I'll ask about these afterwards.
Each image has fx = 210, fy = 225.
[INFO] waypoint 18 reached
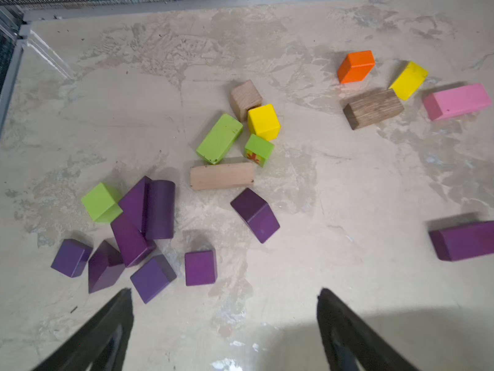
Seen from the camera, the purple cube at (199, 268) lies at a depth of 0.203 m.
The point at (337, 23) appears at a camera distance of 0.312 m.
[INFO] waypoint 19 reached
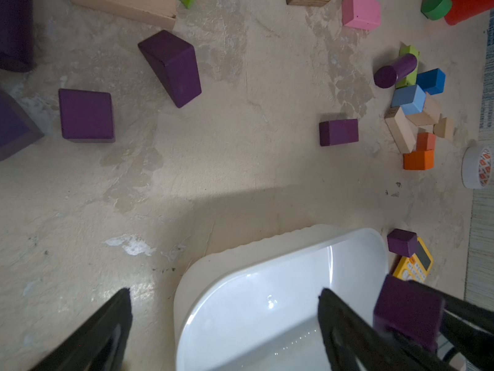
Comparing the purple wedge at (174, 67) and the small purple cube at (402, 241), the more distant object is the small purple cube.
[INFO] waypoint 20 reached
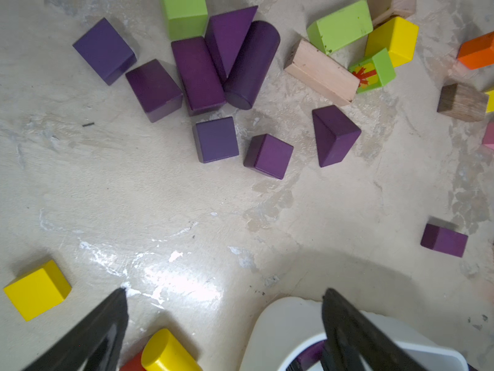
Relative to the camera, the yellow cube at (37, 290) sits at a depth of 0.143 m.
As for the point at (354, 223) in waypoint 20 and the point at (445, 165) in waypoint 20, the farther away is the point at (445, 165) in waypoint 20.
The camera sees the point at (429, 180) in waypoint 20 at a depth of 0.293 m.
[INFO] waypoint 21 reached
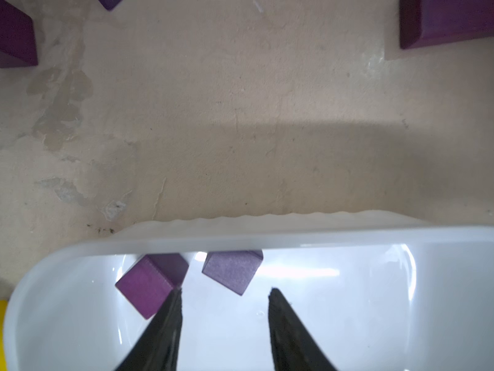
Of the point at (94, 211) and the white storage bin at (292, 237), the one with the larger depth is the point at (94, 211).
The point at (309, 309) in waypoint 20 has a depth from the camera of 0.210 m.
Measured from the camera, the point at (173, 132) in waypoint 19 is 0.183 m away.
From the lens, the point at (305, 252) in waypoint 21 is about 0.153 m away.
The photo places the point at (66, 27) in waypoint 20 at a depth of 0.141 m.
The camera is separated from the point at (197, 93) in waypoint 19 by 0.189 m.
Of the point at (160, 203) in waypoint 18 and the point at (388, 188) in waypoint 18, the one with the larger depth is the point at (388, 188) in waypoint 18.
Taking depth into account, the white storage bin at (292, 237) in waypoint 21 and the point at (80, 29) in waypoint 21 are 0.178 m apart.
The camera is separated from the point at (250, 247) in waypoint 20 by 0.217 m.
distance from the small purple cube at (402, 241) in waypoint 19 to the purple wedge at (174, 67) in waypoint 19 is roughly 0.408 m
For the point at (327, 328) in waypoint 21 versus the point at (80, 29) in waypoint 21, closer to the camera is the point at (80, 29) in waypoint 21.
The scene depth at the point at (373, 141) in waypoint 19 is 0.346 m.
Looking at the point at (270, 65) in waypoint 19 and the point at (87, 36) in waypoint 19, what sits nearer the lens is the point at (87, 36) in waypoint 19.
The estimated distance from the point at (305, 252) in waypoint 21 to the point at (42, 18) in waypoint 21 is 0.234 m.
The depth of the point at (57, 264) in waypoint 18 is 0.210 m.
